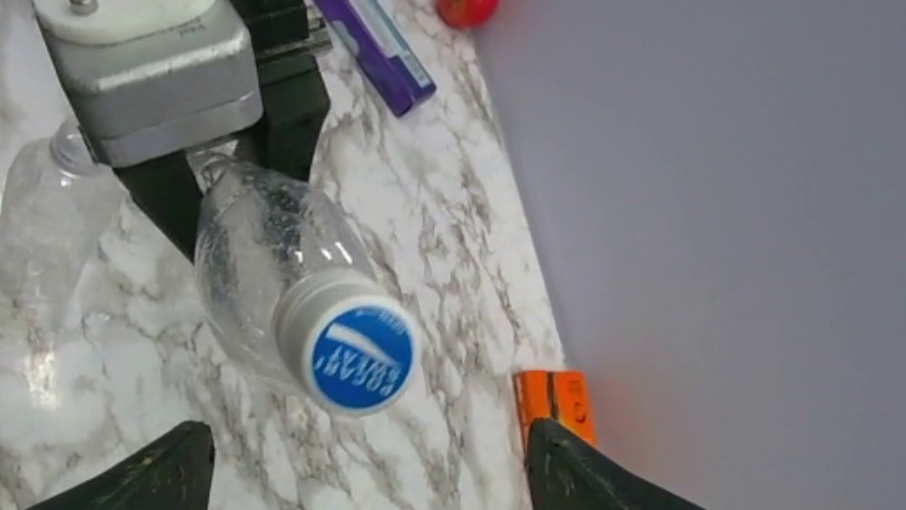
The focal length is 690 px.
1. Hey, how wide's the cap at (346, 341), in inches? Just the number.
1.4
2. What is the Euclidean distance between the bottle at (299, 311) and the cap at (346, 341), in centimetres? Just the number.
1.5
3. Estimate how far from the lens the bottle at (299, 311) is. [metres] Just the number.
0.157
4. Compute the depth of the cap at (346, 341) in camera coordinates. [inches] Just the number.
5.9
